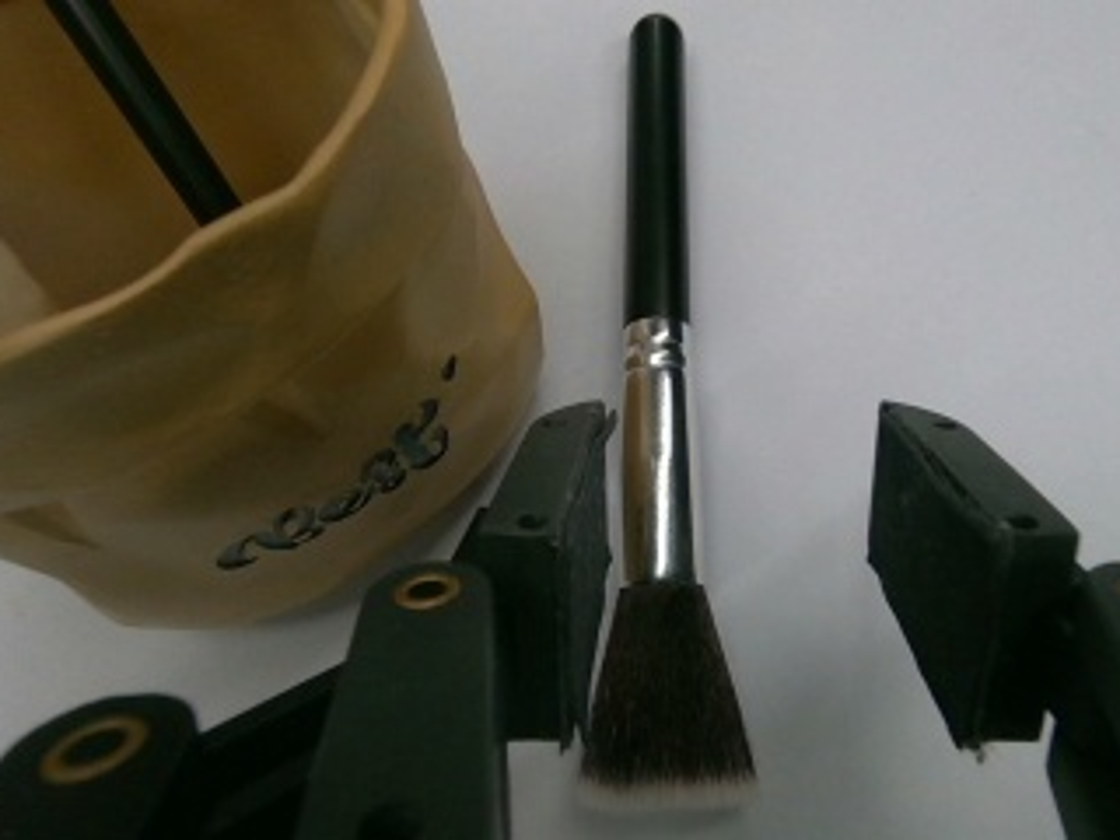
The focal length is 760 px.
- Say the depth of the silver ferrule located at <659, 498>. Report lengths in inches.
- Roughly 4.8 inches.
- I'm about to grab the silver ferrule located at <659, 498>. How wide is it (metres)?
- About 0.011 metres, judging by the image.
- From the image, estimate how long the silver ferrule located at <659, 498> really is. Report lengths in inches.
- It's about 1.8 inches long.
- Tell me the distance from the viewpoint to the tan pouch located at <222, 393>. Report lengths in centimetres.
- Looks like 7.3 centimetres.
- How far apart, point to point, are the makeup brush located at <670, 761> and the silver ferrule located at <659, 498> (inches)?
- My estimate is 1.5 inches.
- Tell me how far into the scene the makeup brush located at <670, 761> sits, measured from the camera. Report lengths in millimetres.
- 104 millimetres or so.
